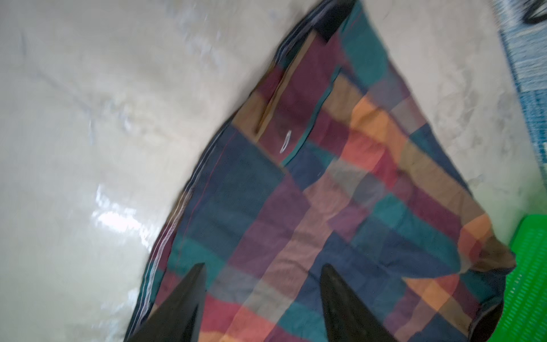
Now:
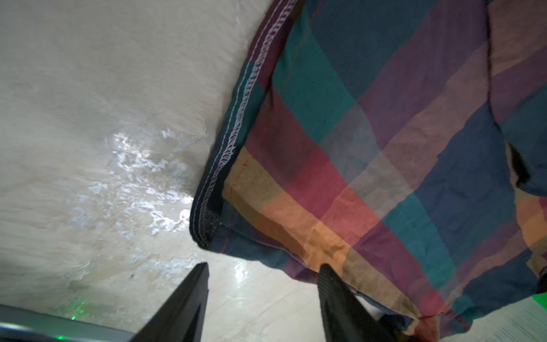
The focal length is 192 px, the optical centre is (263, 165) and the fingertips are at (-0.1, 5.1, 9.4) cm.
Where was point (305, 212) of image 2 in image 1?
[208, 333]
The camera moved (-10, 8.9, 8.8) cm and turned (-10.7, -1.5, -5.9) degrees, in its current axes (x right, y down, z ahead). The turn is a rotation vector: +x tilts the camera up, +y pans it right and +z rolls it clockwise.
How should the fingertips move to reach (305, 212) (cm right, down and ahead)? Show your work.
Same point in image 1: (208, 333)
Lens distortion: small
Without the rotation = (208, 333) rotated by (10.7, 1.5, 5.9) degrees = (207, 272)
Disparity in x = 207 − 305 = -98 px
Pixels from centre = 207 − 263 = -56 px
Depth = (focal length × move right − pixels from centre × move ahead) / disparity = (192 × (-10) − (-56) × 8.8) / (-98) = (-1920 − (-492.8)) / (-98) = -1427.2 / (-98) = 14.6 cm
Right of the camera ≈ 3.2 cm
Down from the camera ≈ 3.4 cm
From the fingertips = (right, down, depth) − fingertips = (3.2, 3.4, 14.6) − (-0.1, 5.1, 9.4) = (3.3, -1.7, 5.2) cm
Would the fingertips close on that exact spot? no
